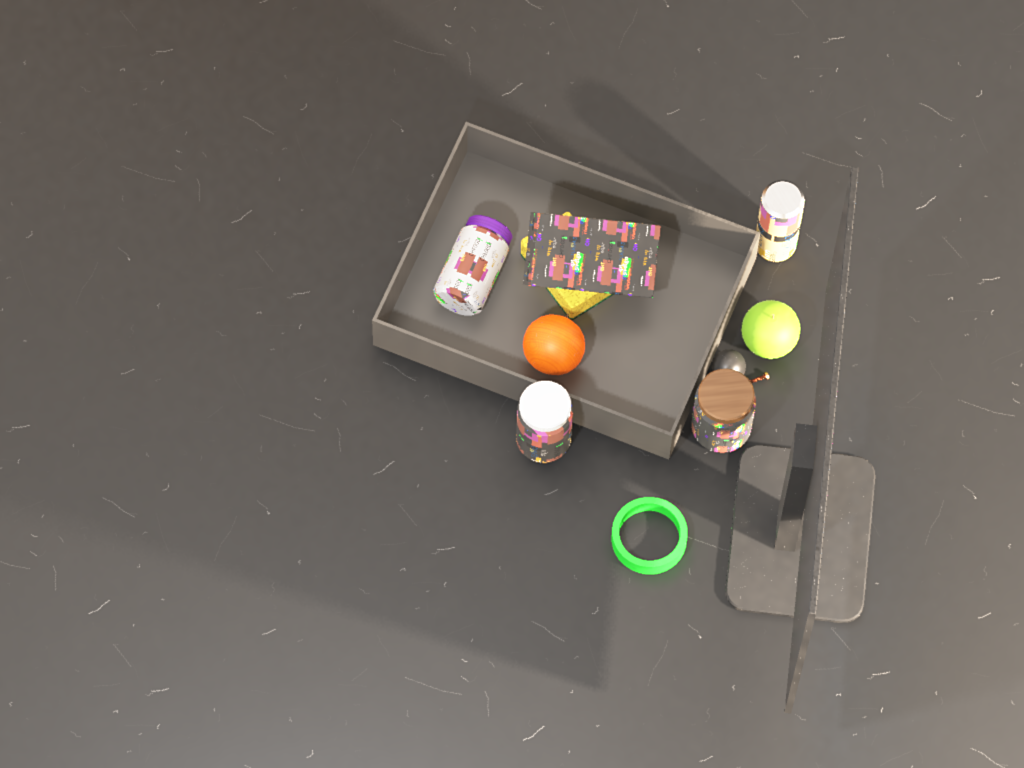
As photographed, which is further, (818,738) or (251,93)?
(251,93)

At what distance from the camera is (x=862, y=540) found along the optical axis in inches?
191.63

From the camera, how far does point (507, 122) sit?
5.100 meters

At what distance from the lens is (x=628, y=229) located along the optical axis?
492.9 centimetres

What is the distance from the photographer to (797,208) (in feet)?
16.104

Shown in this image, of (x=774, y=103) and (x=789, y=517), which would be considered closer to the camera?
(x=789, y=517)

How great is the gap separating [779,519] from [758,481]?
10.3 centimetres

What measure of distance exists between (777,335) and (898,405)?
179 millimetres

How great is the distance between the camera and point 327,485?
4896mm

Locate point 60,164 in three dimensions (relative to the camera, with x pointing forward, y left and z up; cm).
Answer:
(506.6, 57.8, 28.1)

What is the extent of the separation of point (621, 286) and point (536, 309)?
0.125 metres

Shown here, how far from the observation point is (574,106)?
5.111m

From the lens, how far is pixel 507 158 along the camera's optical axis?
16.573ft

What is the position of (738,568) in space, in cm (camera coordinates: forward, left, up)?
(485.0, -27.7, -22.6)

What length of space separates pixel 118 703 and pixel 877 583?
3.075 feet

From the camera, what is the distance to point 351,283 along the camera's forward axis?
16.424ft
